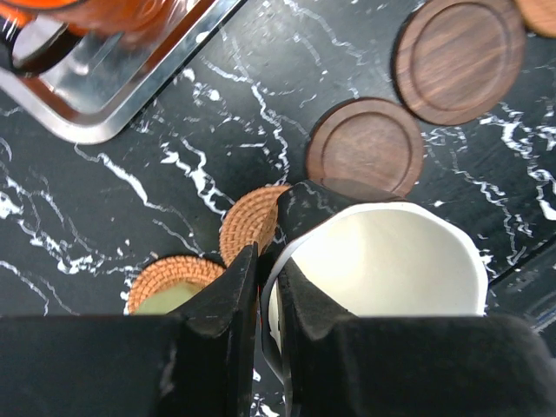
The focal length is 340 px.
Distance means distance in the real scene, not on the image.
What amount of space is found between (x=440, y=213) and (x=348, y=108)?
120 mm

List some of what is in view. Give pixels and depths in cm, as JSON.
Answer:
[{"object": "black cup", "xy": [382, 261], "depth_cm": 16.5}]

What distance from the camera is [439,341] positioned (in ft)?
0.104

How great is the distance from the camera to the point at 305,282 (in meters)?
0.100

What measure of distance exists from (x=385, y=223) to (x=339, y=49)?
142mm

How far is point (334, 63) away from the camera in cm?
23.8

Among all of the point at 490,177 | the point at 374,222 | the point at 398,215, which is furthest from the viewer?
the point at 490,177

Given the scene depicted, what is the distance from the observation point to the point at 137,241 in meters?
0.282

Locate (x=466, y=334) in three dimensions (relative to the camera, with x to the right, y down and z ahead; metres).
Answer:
(0.019, 0.012, 0.032)

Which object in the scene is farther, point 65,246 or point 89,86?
point 65,246

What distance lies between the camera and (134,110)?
23.8 centimetres

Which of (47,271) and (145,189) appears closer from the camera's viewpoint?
(145,189)

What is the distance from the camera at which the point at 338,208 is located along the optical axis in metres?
0.117

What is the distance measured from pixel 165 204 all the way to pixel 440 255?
207 mm

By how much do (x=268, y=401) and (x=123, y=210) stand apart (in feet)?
0.787

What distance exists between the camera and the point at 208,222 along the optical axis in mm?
278

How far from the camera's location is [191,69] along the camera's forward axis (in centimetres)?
23.7

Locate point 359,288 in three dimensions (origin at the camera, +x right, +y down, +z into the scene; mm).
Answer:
(44, 39, 172)
